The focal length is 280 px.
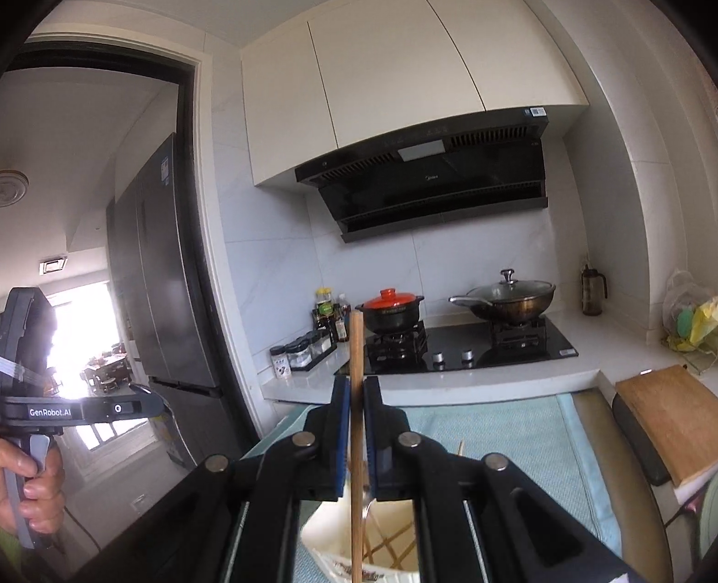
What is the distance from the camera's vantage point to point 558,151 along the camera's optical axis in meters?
0.879

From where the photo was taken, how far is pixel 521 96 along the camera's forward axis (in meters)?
0.606

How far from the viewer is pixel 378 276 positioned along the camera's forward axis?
4.264 feet

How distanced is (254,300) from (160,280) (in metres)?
0.483

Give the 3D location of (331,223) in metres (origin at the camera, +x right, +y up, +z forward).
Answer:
(-0.132, 0.333, 1.346)

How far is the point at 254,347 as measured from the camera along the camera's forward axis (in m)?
0.917

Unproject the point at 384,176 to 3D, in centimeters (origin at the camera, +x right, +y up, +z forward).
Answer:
(9.7, 43.7, 100.7)

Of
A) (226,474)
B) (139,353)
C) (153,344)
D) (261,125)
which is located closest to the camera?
(226,474)

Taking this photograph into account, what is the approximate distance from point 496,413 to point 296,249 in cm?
102.6

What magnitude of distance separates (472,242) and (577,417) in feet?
2.728

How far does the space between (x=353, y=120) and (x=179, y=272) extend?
82.6cm

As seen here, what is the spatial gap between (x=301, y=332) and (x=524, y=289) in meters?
0.883

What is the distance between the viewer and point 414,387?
69.6 centimetres

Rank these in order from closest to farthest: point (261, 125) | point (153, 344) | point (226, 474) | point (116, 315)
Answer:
1. point (226, 474)
2. point (261, 125)
3. point (153, 344)
4. point (116, 315)

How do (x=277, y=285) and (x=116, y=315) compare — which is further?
(x=116, y=315)

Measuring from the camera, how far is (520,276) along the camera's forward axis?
1.052m

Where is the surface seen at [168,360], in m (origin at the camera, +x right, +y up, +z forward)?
(-0.897, -0.310, 1.081)

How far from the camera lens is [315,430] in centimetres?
8.1

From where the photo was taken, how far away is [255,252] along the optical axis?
99.4cm

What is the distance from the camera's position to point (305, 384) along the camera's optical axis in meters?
0.855

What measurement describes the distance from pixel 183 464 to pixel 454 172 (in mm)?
2409

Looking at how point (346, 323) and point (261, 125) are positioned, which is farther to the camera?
point (346, 323)

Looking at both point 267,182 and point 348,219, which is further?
point 348,219
